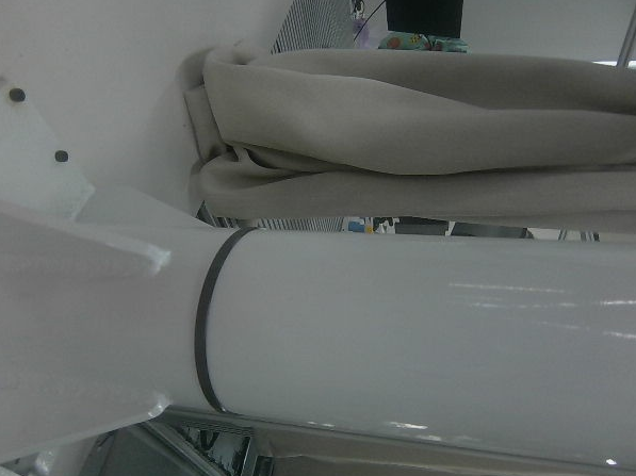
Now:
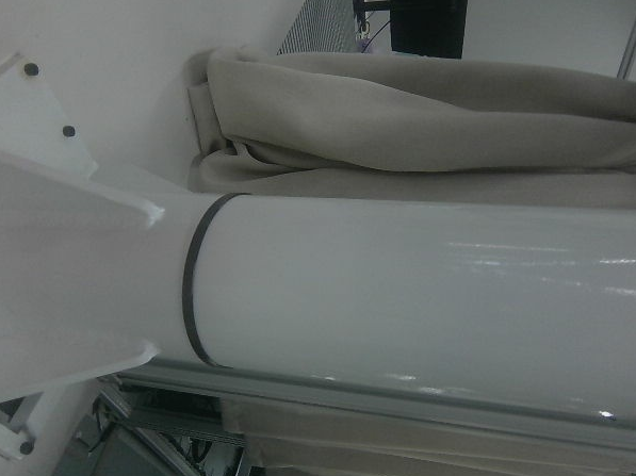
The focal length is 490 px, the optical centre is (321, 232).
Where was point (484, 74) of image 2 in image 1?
[494, 68]
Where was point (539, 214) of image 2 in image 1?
[579, 253]
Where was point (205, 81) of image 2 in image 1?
[201, 84]
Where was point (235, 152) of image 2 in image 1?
[237, 158]
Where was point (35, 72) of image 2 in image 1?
[21, 98]
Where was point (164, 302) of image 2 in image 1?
[175, 357]
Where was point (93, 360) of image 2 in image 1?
[101, 417]
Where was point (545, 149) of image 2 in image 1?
[561, 148]
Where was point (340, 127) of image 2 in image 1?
[346, 130]
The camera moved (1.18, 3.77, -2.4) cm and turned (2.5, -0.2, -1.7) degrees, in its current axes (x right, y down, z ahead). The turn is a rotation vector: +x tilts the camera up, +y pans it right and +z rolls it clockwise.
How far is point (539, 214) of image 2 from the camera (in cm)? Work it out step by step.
In image 1: (579, 253)
Lens distortion: small
Corrected for the turn = (579, 253) rotated by (-2.5, 0.2, 1.7) degrees = (581, 282)
Disparity in y = 282 − 214 = 68 px
Pixels from centre = 282 − 232 = 50 px
Depth = (focal length × move down − pixels from centre × move ahead) ÷ disparity = (490 × 3.77 − 50 × (-2.4)) ÷ 68 = (1847.3 − (-120)) ÷ 68 = 1967.3 ÷ 68 = 28.9 cm
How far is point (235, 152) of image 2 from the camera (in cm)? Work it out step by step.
In image 1: (237, 158)
Lens distortion: small
Corrected for the turn = (237, 158) rotated by (-2.5, 0.2, 1.7) degrees = (241, 177)
Disparity in y = 177 − 152 = 25 px
Pixels from centre = 177 − 232 = -55 px
Depth = (focal length × move down − pixels from centre × move ahead) ÷ disparity = (490 × 3.77 − (-55) × (-2.4)) ÷ 25 = (1847.3 − 132) ÷ 25 = 1715.3 ÷ 25 = 68.6 cm
